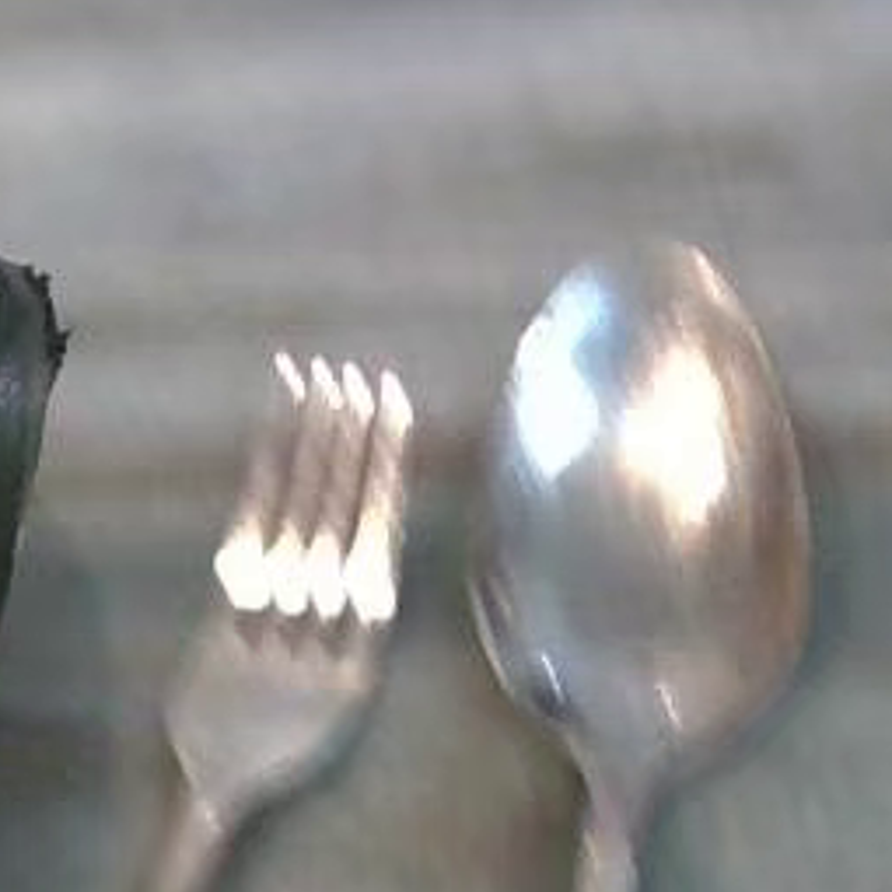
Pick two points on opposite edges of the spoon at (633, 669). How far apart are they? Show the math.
True size ~ 3.4 cm
Edges: (498, 676), (795, 661)
Apparent size = sqrt((795 - 498)**2 + (676 - 661)**2) = 297 px
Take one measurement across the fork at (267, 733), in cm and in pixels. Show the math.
True size ~ 2.1 cm
Edges: (169, 702), (336, 755)
Apparent size = sqrt((336 - 169)**2 + (755 - 702)**2) = 175 px
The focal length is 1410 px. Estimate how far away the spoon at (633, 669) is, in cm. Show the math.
Distance = focal length * true size / apparent size = 1410 * 3.4 / 297 = 16.1 cm
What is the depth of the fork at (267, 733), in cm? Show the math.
Distance = focal length * true size / apparent size = 1410 * 2.1 / 175 = 16.9 cm
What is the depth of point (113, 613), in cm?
18.0
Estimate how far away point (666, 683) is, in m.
0.158
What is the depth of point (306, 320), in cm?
22.8
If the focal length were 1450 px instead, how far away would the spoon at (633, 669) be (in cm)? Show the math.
Distance = focal length * true size / apparent size = 1450 * 3.4 / 297 = 16.6 cm
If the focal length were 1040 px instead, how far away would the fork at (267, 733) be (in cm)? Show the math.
Distance = focal length * true size / apparent size = 1040 * 2.1 / 175 = 12.5 cm
